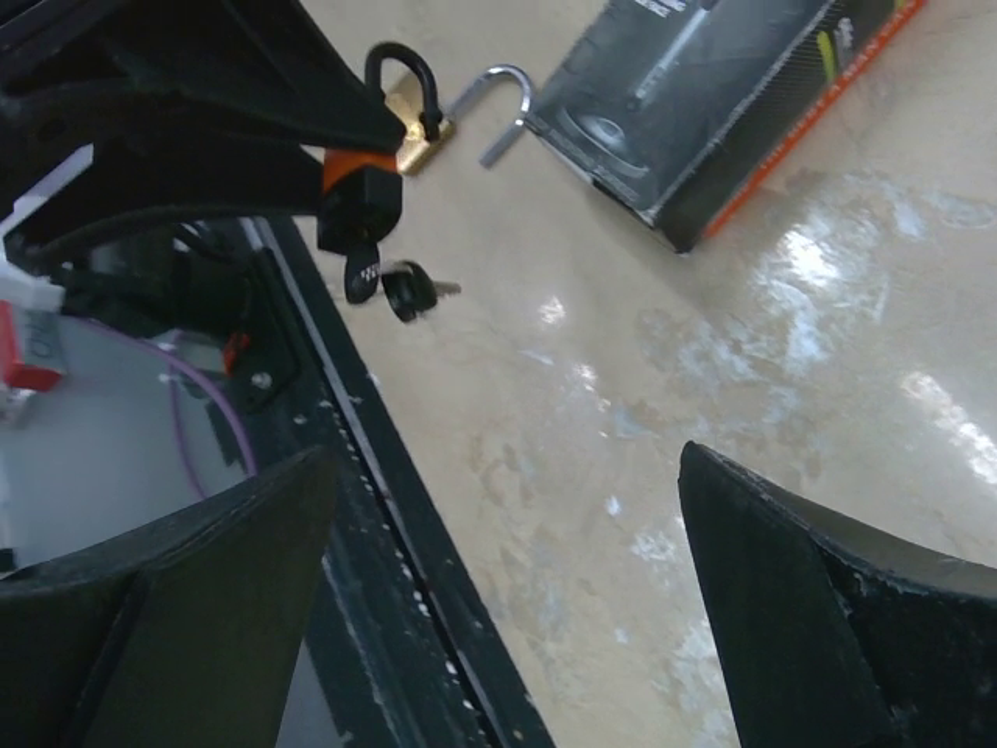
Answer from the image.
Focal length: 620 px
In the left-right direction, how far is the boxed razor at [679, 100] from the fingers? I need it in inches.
right by 3.0
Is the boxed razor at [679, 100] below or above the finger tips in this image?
above
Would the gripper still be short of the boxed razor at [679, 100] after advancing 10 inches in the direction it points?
no
